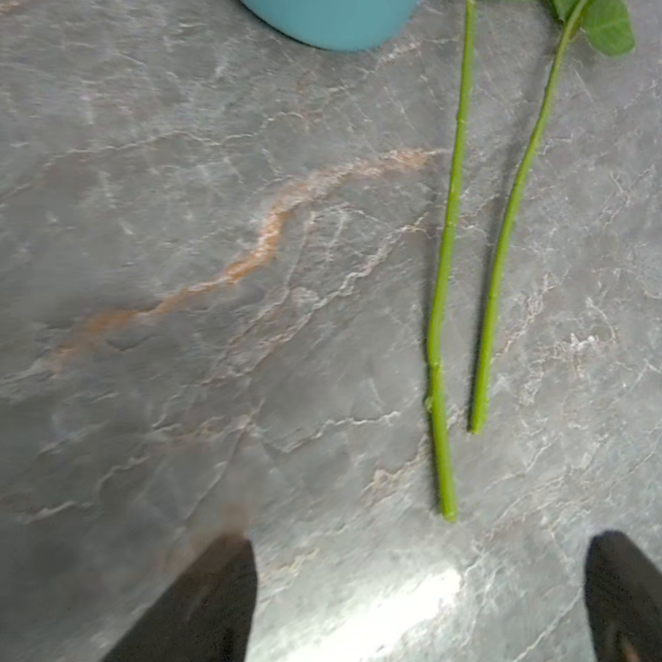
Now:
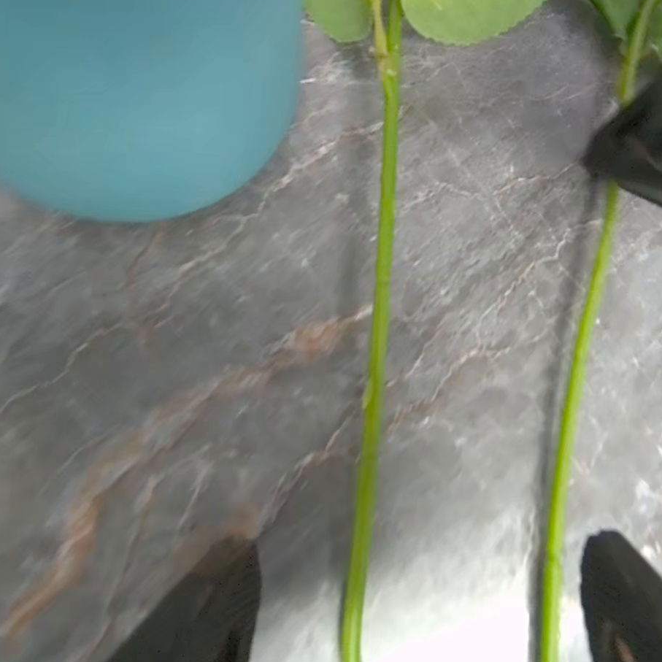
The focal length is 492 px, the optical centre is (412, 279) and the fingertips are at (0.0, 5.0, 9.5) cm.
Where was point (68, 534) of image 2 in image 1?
[263, 231]
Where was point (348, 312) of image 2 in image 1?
[427, 148]
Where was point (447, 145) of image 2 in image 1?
[484, 66]
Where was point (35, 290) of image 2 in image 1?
[241, 74]
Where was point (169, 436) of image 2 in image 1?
[324, 190]
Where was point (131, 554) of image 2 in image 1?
[301, 254]
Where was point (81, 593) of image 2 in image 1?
[272, 269]
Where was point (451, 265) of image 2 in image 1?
[485, 139]
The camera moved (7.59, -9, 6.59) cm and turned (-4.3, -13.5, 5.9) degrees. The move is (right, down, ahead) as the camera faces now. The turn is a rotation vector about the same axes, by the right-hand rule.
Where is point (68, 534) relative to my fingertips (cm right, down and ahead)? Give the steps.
Match in image 1: (263, 231)
Lens distortion: small
Without the rotation = (263, 231) rotated by (4.3, 13.5, -5.9) degrees = (376, 205)
Disparity in y = 205 − 534 = -329 px
Pixels from centre = 205 − 279 = -74 px
Depth = (focal length × move down − pixels from centre × move ahead) / disparity = (492 × (-9) − (-74) × 6.59) / (-329) = (-4428 − (-487.66)) / (-329) = -3940.34 / (-329) = 12.0 cm
Right of the camera ≈ -8.4 cm
Down from the camera ≈ 5.8 cm
Offset = (right, down, depth) − fingertips = (-8.4, 5.8, 12.0) − (0.0, 5.0, 9.5) = (-8.4, 0.8, 2.5) cm
Is that point where the fingertips would close? no
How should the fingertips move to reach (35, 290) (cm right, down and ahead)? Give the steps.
Match in image 1: (241, 74)
Lens distortion: small
Without the rotation = (241, 74) rotated by (4.3, 13.5, -5.9) degrees = (339, 55)
Disparity in x = 339 − 35 = 304 px
Pixels from centre = 339 − 412 = -73 px
Depth = (focal length × move right − pixels from centre × move ahead) / disparity = (492 × 7.59 − (-73) × 6.59) / 304 = (3734.28 − (-481.07)) / 304 = 4215.35 / 304 = 13.9 cm
Right of the camera = (x − centre x) × depth / focal length = (35 − 412) × 13.9 / 492 = -10.7 cm
Down from the camera = (y − centre y) × depth / focal length = (290 − 279) × 13.9 / 492 = 0.3 cm
Offset = (right, down, depth) − fingertips = (-10.7, 0.3, 13.9) − (0.0, 5.0, 9.5) = (-10.7, -4.7, 4.4) cm
Is that point where the fingertips would close? no
